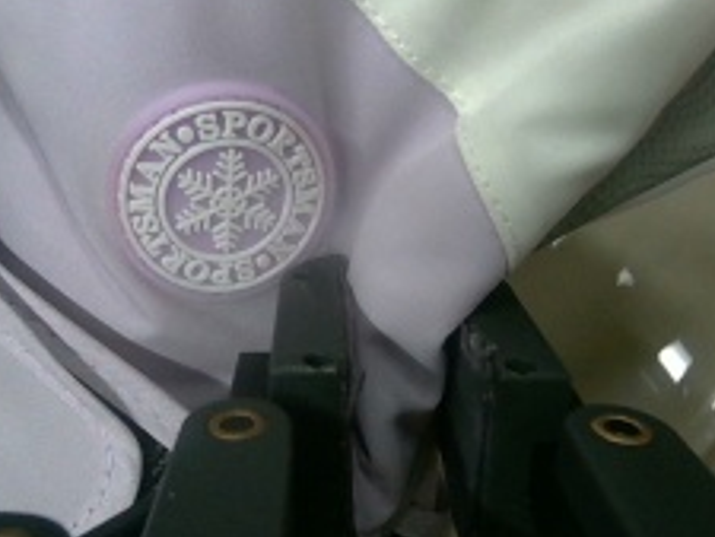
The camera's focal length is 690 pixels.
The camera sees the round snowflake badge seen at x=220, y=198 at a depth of 0.09 m.
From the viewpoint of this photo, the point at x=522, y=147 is 0.08 m away.
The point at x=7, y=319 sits 0.08 m from the camera.
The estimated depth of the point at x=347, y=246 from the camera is 0.09 m.
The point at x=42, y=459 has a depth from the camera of 0.08 m.
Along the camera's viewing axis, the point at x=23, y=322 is 0.08 m out.
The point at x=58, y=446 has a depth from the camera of 0.08 m.
